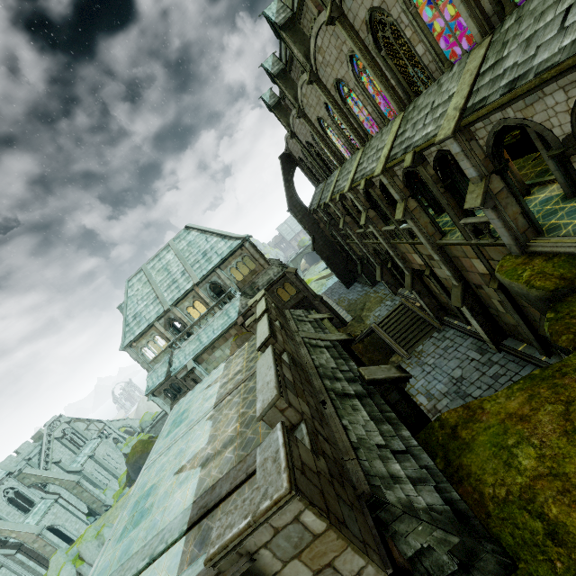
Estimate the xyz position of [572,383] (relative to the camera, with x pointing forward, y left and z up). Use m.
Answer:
(5.23, -5.17, -1.74)

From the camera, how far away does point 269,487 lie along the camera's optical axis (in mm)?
3760

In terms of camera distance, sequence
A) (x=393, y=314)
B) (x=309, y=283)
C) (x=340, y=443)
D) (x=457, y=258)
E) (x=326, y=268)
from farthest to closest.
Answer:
(x=326, y=268)
(x=309, y=283)
(x=393, y=314)
(x=457, y=258)
(x=340, y=443)

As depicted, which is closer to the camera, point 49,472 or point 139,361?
point 139,361

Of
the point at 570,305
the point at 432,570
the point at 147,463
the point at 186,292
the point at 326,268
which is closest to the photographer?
the point at 432,570

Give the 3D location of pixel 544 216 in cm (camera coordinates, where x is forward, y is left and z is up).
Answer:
(1197, -1068, 297)

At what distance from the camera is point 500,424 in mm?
5684

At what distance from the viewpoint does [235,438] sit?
9.31m

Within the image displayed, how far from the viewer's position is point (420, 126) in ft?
43.7

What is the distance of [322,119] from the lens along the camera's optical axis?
81.4 ft

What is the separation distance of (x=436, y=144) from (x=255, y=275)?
23309mm

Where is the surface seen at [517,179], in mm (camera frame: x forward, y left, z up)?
(13883, -11085, 5228)

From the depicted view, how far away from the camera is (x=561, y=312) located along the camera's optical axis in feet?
29.2

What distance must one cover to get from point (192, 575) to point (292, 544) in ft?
5.28

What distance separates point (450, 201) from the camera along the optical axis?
45.6 ft

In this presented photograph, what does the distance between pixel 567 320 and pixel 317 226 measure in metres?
33.1

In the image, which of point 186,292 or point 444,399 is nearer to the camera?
point 444,399

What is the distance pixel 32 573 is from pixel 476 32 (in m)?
58.2

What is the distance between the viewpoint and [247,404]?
35.2ft

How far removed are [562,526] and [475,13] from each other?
14.4 m

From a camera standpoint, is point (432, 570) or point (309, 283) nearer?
point (432, 570)

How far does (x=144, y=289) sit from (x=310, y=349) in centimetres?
2877

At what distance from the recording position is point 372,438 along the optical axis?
6617 mm
